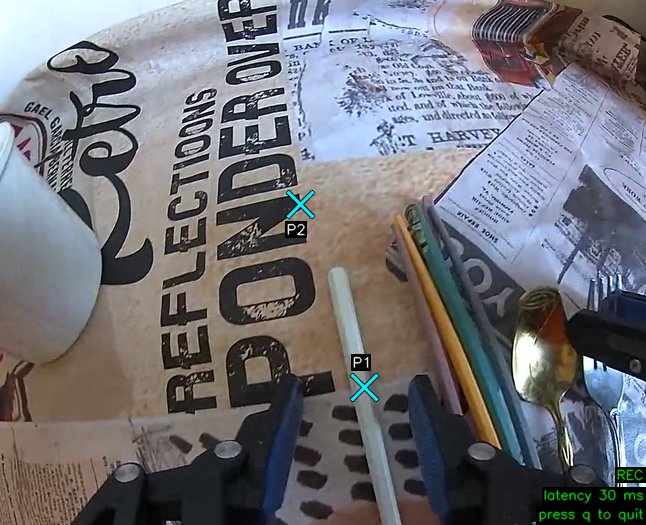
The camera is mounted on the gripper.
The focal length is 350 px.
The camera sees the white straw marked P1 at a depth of twelve centimetres.
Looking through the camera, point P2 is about sixteen centimetres away.
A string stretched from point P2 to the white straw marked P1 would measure nine centimetres.
